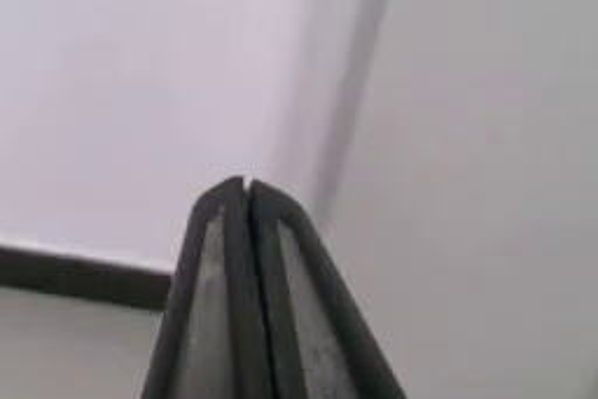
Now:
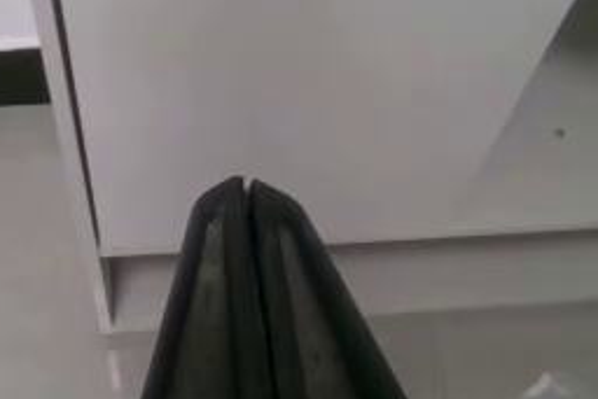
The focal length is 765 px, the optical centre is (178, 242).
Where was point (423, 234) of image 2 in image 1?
out of view
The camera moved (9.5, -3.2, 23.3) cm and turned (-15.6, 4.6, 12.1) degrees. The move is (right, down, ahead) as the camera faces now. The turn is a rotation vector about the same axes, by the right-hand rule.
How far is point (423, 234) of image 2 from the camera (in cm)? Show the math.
Match in image 1: out of view, so can't triangulate
Estimated depth ≈ 57.6 cm
